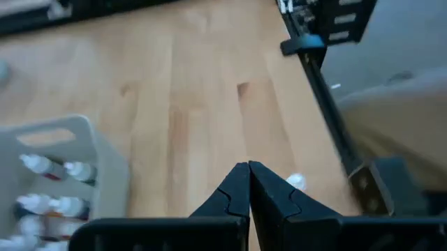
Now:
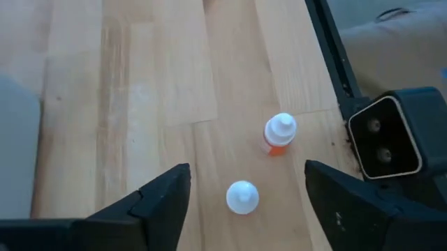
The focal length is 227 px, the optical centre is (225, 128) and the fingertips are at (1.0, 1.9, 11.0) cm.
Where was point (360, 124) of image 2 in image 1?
[356, 180]
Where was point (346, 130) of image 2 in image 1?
[350, 185]
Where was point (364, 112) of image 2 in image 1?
[355, 174]
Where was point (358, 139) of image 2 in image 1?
[357, 192]
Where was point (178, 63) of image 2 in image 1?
[221, 138]
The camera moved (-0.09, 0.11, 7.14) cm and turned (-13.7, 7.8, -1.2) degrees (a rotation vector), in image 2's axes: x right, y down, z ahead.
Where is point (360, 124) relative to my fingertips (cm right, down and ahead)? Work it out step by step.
In image 1: (356, 180)
Lens distortion: small
Corrected for the turn = (356, 180) rotated by (13.7, -7.8, 1.2) degrees = (314, 125)
Shift in x = 314 - 360 = -46 px
Pixels from centre = 314 - 225 = 89 px
Depth = (focal length * move right - pixels from centre * move ahead) / shift = (227 * (-0.09) - 89 * 7.14) / (-46) = (-20.43 - 635.46) / (-46) = -655.89 / (-46) = 14.3 cm
Right of the camera: about 8.7 cm
Down from the camera: about -0.2 cm
From the fingertips = (right, down, depth) - fingertips = (8.7, -0.2, 14.3) - (1.0, 1.9, 11.0) = (7.7, -2.1, 3.3) cm
Is that point where the fingertips would close? no
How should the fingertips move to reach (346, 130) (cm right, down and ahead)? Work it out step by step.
In image 1: (350, 185)
Lens distortion: small
Corrected for the turn = (350, 185) rotated by (13.7, -7.8, 1.2) degrees = (309, 130)
Shift in x = 309 - 346 = -37 px
Pixels from centre = 309 - 225 = 84 px
Depth = (focal length * move right - pixels from centre * move ahead) / shift = (227 * (-0.09) - 84 * 7.14) / (-37) = (-20.43 - 599.76) / (-37) = -620.19 / (-37) = 16.8 cm
Right of the camera: about 9.1 cm
Down from the camera: about 0.2 cm
From the fingertips = (right, down, depth) - fingertips = (9.1, 0.2, 16.8) - (1.0, 1.9, 11.0) = (8.1, -1.7, 5.8) cm
Is that point where the fingertips would close? no
